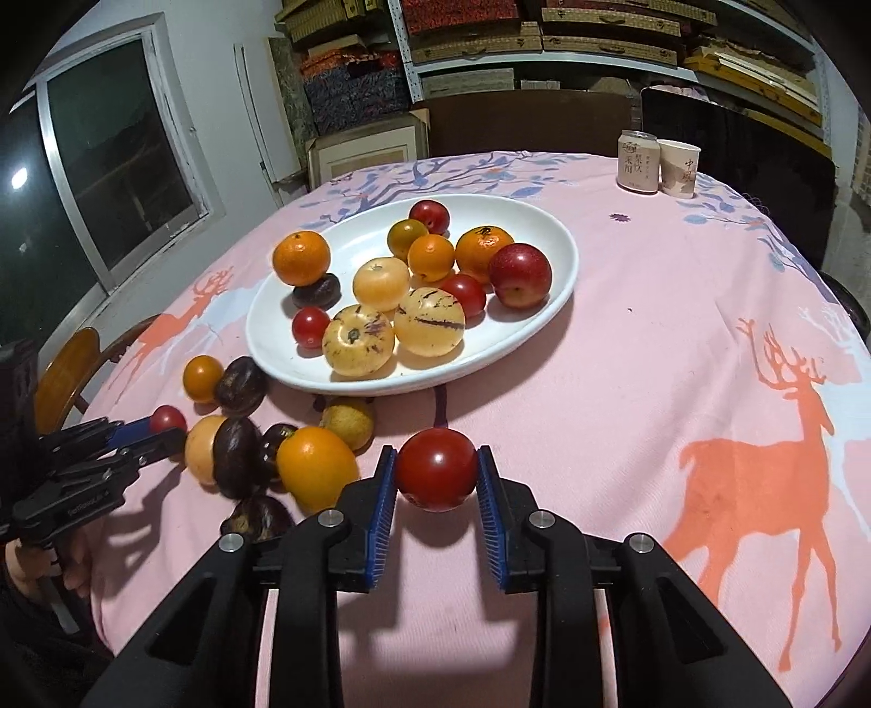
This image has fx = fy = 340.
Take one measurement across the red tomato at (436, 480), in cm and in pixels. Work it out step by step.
Physical size ≈ 3.0 cm
Endpoints: (436, 428), (436, 511)
Apparent size = 511 − 428 = 83 px
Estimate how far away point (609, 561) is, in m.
0.066
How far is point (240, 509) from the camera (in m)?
0.135
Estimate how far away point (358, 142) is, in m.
1.235
